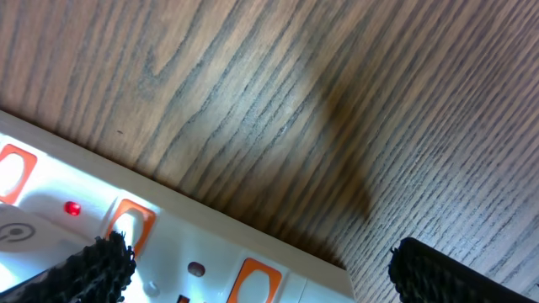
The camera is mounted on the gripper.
Prompt: Give a pixel on a small red light, and its distance along the optical axis in cm.
Response: (72,209), 11 cm

